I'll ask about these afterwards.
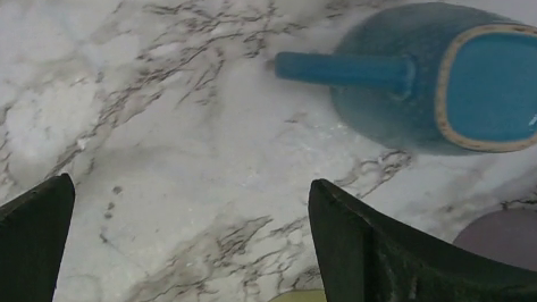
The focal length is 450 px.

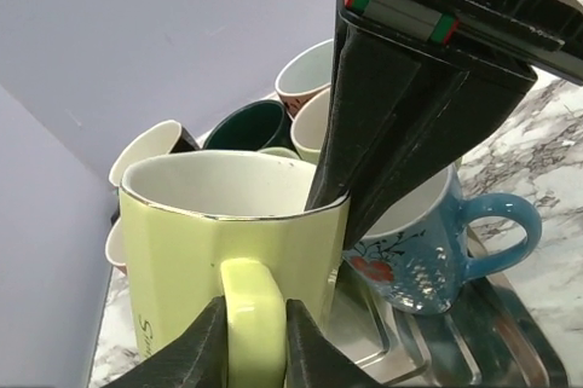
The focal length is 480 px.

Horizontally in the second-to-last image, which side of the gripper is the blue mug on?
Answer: Right.
